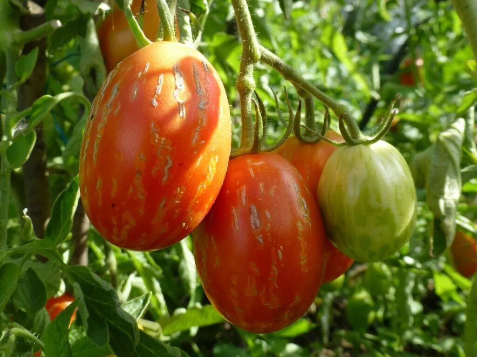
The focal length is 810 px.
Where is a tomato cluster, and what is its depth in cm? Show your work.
Location: (236, 196)
Endpoints: (93, 108), (382, 258)
Apparent size = √((382 - 93)² + (258 - 108)²) = 326 px
Actual size ≈ 11.1 cm
Distance from the camera = focal length · actual size / apparent size = 810 · 11.1 / 326 = 27.6 cm
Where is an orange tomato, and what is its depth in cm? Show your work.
Location: (155, 147)
Endpoints: (131, 249), (179, 43)
Apparent size = √((179 - 131)² + (249 - 43)²) = 212 px
Actual size ≈ 6.7 cm
Distance from the camera = focal length · actual size / apparent size = 810 · 6.7 / 212 = 25.6 cm
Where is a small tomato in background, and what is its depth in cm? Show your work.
Location: (312, 176)
Endpoints: (296, 137), (337, 276)
Apparent size = √((337 - 296)² + (276 - 137)²) = 145 px
Actual size ≈ 5.7 cm
Distance from the camera = focal length · actual size / apparent size = 810 · 5.7 / 145 = 31.8 cm
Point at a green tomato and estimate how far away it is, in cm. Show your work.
Location: (368, 201)
Endpoints: (362, 144), (373, 261)
Apparent size = √((373 - 362)² + (261 - 144)²) = 118 px
Actual size ≈ 4.2 cm
Distance from the camera = focal length · actual size / apparent size = 810 · 4.2 / 118 = 28.8 cm
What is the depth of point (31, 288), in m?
0.290
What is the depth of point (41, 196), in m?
0.371
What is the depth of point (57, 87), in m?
0.422
